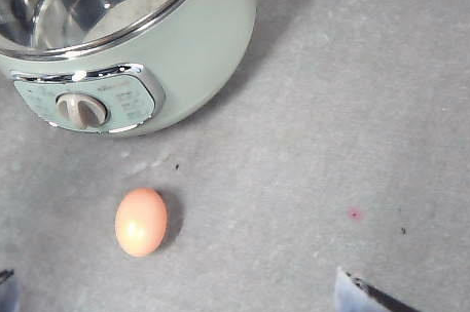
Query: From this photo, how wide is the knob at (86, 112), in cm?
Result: 3
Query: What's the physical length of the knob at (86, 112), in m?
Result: 0.04
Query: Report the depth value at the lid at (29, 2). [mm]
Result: 435
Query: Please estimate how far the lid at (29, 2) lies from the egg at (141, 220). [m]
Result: 0.24
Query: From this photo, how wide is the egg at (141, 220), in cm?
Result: 4
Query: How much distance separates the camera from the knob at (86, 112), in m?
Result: 0.36
